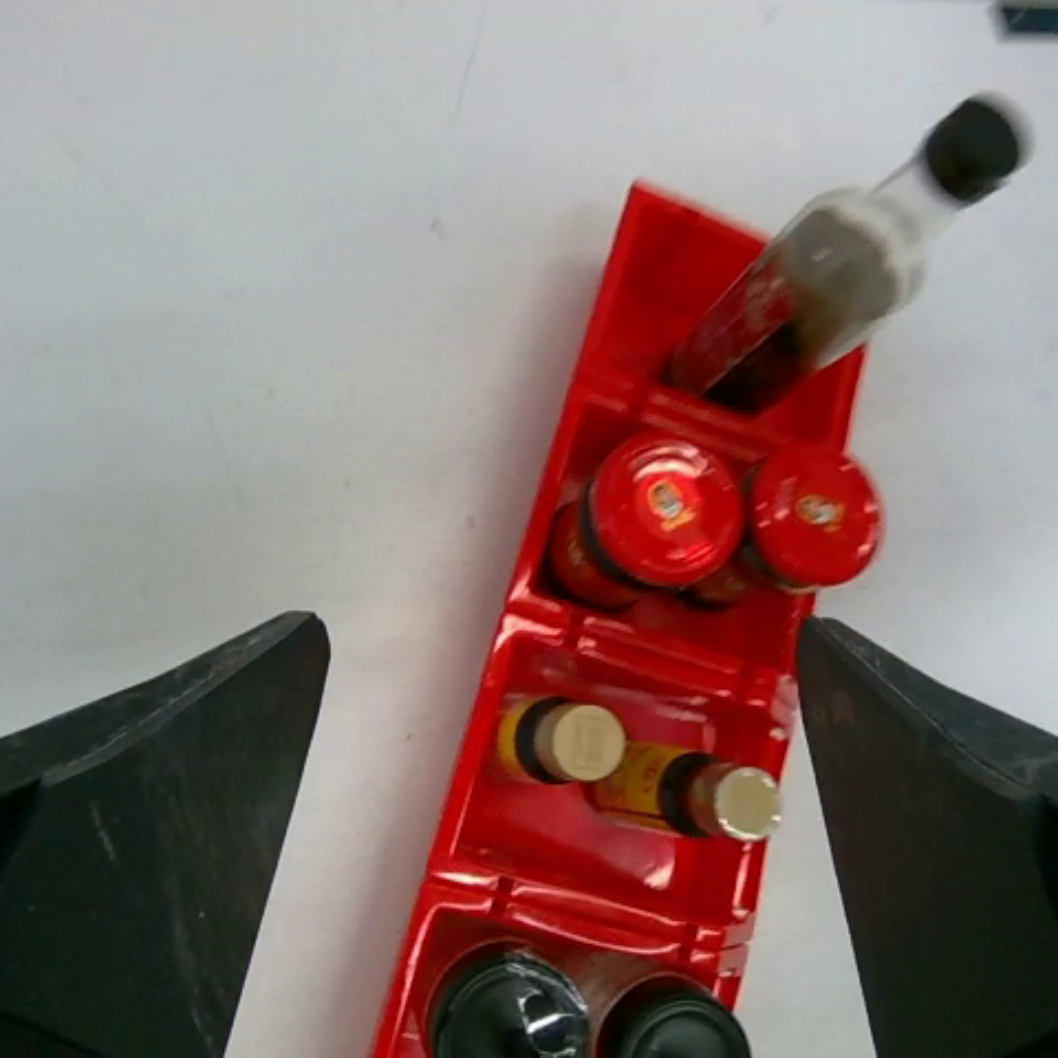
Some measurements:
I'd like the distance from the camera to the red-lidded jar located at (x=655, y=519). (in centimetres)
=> 36.2
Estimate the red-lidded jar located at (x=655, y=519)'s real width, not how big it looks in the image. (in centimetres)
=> 6.3
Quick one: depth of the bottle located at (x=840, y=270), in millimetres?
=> 363
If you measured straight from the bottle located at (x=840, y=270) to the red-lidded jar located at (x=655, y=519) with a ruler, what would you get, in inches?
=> 5.1
